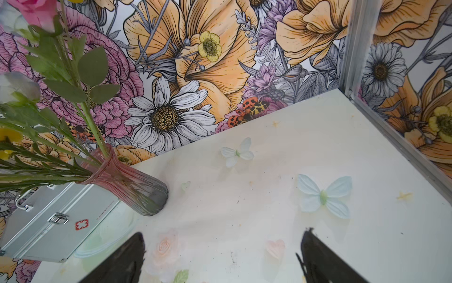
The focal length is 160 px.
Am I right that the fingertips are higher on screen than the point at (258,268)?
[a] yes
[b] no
a
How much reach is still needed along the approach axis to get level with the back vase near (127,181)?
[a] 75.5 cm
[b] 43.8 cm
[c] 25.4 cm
c
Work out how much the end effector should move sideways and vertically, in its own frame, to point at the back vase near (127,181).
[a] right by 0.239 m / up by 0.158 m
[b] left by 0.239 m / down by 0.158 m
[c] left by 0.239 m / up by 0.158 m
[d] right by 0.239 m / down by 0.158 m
b
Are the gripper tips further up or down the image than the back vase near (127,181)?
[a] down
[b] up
a
